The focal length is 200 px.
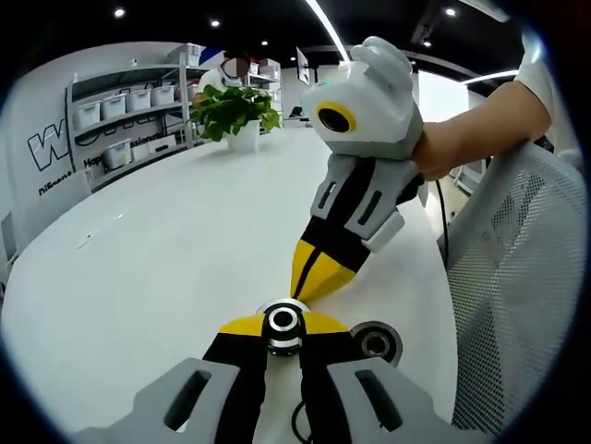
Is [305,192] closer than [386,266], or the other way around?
[386,266]

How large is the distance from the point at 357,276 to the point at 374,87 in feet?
0.524

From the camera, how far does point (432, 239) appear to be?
217 millimetres

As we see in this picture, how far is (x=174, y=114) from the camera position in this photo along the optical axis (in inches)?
82.34

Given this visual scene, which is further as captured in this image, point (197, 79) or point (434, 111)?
point (434, 111)

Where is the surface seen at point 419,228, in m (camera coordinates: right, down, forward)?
(0.183, 0.005, 0.238)

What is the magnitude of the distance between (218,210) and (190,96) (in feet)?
8.675

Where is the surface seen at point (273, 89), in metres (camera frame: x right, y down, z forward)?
(-0.440, -3.213, 3.804)

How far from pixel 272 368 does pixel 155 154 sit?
240.6 centimetres

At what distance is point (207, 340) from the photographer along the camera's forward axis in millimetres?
122

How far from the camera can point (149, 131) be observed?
1.921m

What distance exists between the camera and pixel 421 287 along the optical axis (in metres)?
0.155

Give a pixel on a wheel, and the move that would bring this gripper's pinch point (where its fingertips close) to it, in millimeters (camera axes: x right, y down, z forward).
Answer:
(282,322), offset (-11, 10, 10)

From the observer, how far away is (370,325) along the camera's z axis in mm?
114

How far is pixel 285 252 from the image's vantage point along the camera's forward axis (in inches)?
8.32

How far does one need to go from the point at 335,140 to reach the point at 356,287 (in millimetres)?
127

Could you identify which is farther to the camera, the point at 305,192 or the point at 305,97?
the point at 305,192

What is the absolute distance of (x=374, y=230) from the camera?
118 millimetres
